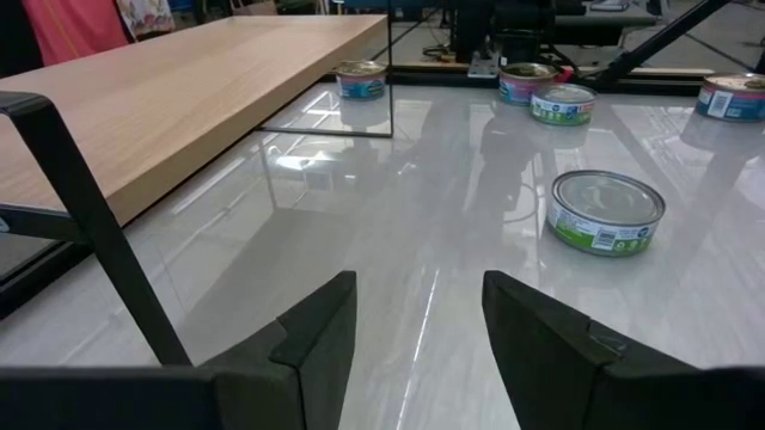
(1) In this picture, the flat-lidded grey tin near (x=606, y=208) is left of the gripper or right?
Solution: right
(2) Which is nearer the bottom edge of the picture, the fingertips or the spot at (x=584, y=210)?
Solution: the fingertips
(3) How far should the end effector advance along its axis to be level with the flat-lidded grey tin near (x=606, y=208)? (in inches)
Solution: 7.7
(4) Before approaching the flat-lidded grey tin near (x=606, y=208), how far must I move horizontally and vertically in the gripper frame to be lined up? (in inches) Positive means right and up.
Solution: [6.5, -1.6]
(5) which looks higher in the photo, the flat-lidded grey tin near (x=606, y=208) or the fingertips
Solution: the flat-lidded grey tin near (x=606, y=208)
